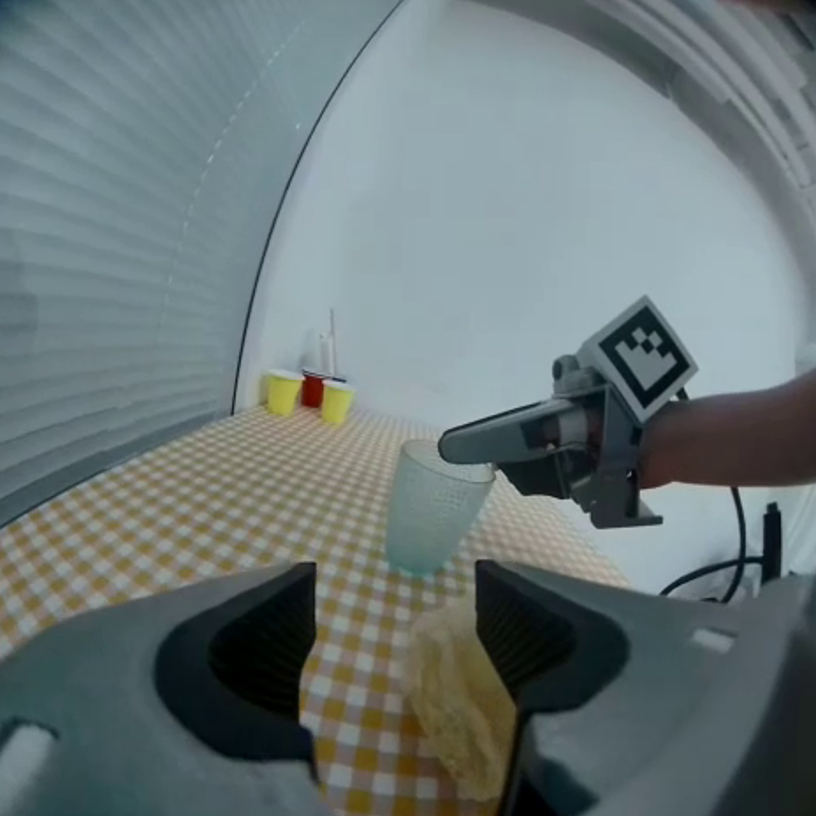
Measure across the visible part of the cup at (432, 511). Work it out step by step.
Physical size ~ 6.6 cm
Edges: (390, 497), (472, 524)
Size in the image = sqrt((472 - 390)**2 + (524 - 497)**2) = 86 px
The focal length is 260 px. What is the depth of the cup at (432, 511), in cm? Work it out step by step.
Distance = focal length * physical size / size in the image = 260 * 6.6 / 86 = 20.0 cm
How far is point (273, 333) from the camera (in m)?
0.47
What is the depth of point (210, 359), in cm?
34.1
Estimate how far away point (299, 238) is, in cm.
41.8
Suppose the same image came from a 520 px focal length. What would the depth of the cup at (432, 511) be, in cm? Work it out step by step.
Distance = focal length * physical size / size in the image = 520 * 6.6 / 86 = 39.9 cm
